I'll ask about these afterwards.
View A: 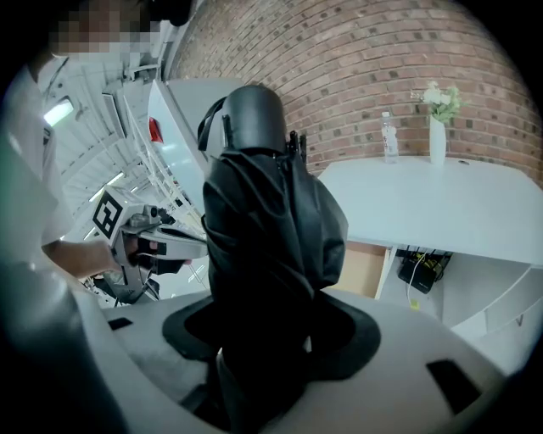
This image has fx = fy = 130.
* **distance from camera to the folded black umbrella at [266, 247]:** 0.072 metres.
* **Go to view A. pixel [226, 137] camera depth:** 0.072 metres.
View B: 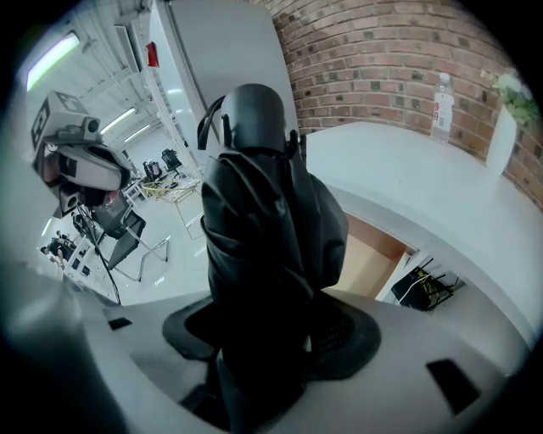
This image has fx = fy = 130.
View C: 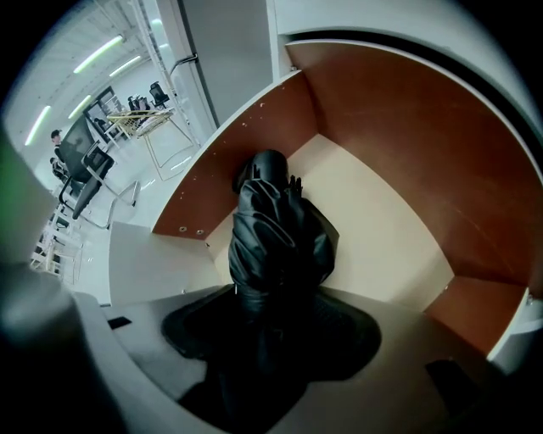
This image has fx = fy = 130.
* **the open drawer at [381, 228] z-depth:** 0.115 metres.
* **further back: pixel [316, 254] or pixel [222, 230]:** Pixel [222, 230].
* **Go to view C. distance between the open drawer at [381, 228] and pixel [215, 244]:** 0.238 metres.
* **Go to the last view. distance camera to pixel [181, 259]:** 0.160 metres.
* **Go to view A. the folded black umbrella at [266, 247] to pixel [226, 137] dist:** 0.074 metres.
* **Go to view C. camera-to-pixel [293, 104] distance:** 0.114 metres.
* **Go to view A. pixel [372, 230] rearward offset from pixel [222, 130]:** 0.178 metres.
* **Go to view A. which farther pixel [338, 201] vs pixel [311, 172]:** Pixel [311, 172].
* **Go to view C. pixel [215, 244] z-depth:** 0.210 metres.
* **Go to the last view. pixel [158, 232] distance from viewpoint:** 0.148 metres.
